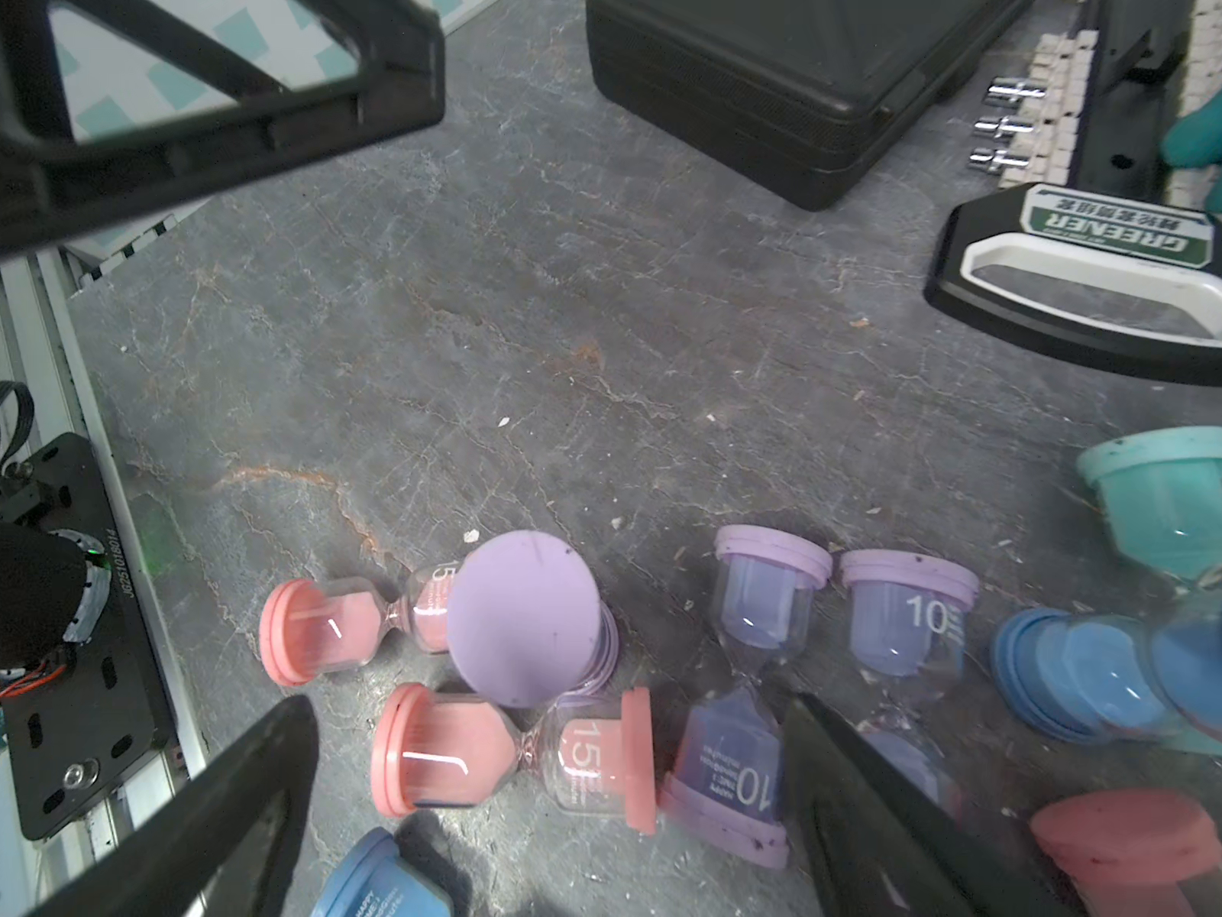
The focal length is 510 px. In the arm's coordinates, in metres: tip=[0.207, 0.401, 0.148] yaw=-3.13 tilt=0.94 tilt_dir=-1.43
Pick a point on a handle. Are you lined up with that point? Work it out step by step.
Handle: at (1142, 250)
Where the gripper would land if lowered straight down: (602, 732)
Offset right in the picture ≈ 0.257 m
Offset up in the picture ≈ 0.189 m
Picture right, in the arm's axes = (cos(yaw), sin(yaw)) = (cos(-3.13), sin(-3.13)) = (-1.000, -0.012)
Picture up, in the arm's axes = (-sin(yaw), cos(yaw)) = (0.012, -1.000)
Move = offset right * picture right + offset up * picture up = 0.257 * (-1.000, -0.012) + 0.189 * (0.012, -1.000) = (-0.255, -0.192) m
New position = tip + move = (0.207, 0.401) + (-0.255, -0.192) = (-0.048, 0.209) m
Distance to move = sqrt((-0.255)^2 + (-0.192)^2) = 0.319 m
Lined up (within 0.02 m)? 0.319 >= 0.02, so no
